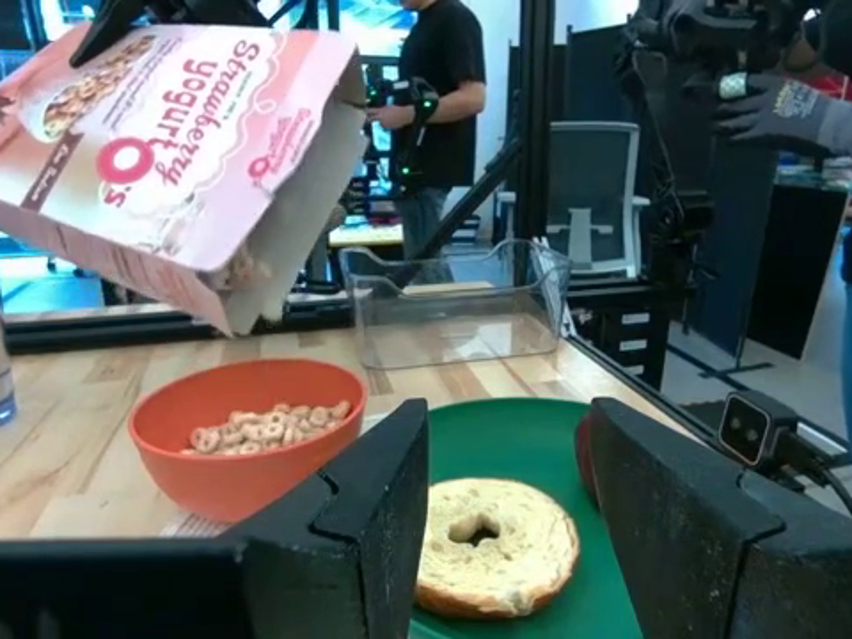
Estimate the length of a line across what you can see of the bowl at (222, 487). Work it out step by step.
Actual size ≈ 14.8 cm
Edges: (152, 478), (356, 376)
Size in pixels = √((356 − 152)² + (478 − 376)²) = 228 px
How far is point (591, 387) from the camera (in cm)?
57.8
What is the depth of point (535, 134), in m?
0.802
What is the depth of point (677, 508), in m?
0.072
